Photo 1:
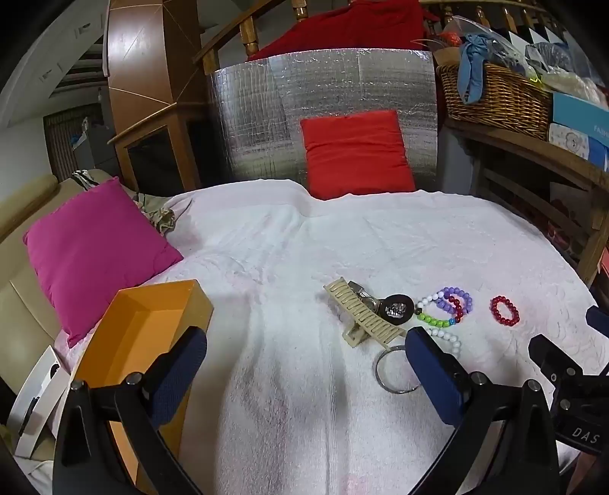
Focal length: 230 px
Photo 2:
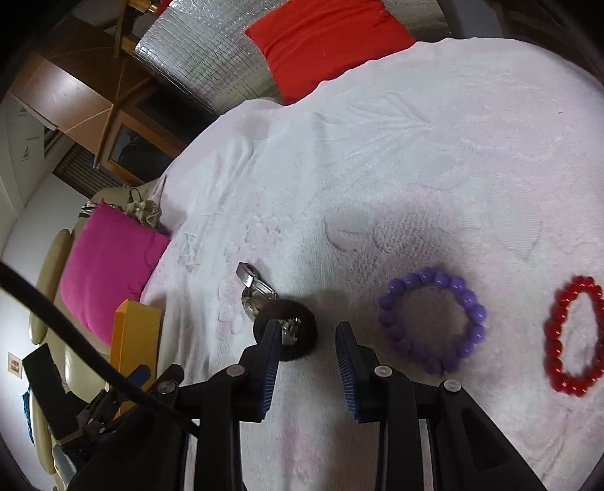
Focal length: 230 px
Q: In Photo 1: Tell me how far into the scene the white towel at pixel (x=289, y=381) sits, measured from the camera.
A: Approx. 246 mm
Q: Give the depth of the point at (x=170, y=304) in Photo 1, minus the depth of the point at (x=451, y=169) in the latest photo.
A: 224 mm
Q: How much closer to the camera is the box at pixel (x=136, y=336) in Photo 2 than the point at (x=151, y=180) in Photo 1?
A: 598 mm
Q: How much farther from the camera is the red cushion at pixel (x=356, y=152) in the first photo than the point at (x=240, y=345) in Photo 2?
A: 602 mm
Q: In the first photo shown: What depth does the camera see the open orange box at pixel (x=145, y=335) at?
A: Approx. 319 mm
